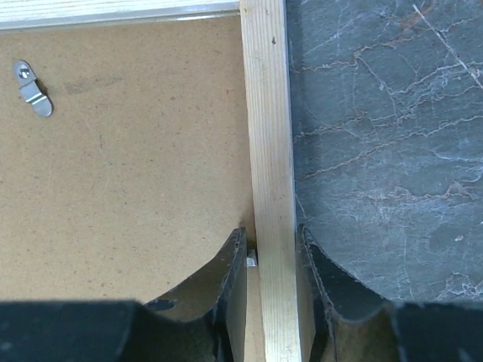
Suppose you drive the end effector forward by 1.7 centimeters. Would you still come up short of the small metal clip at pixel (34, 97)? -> yes
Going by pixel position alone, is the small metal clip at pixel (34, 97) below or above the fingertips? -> above
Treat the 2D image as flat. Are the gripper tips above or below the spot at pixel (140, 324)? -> above
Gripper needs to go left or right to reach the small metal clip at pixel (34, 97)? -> left
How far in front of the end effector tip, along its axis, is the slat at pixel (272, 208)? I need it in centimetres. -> 0.8 centimeters
